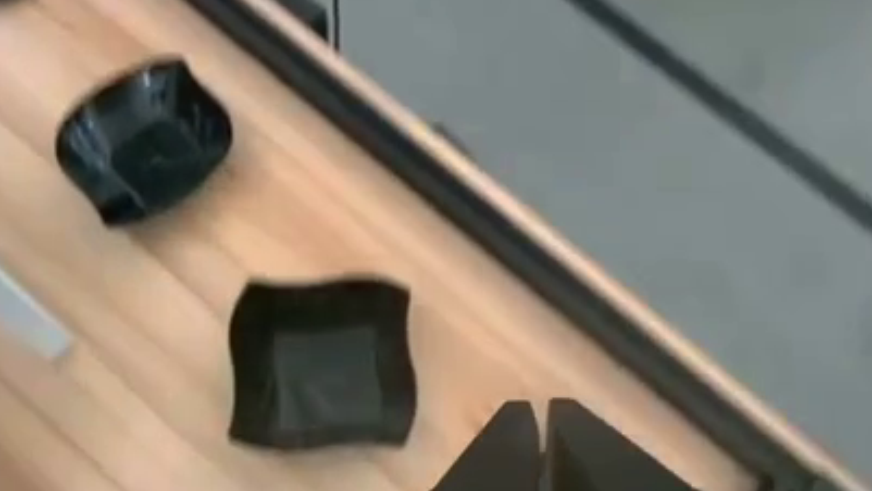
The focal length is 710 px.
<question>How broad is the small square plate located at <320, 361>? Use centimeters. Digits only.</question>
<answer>9.1</answer>
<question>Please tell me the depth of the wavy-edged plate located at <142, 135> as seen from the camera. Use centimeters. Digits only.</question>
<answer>39.1</answer>
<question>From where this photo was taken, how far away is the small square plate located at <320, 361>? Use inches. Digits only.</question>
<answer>15.0</answer>
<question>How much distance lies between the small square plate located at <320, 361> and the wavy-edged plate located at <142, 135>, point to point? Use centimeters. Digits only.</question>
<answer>16.2</answer>
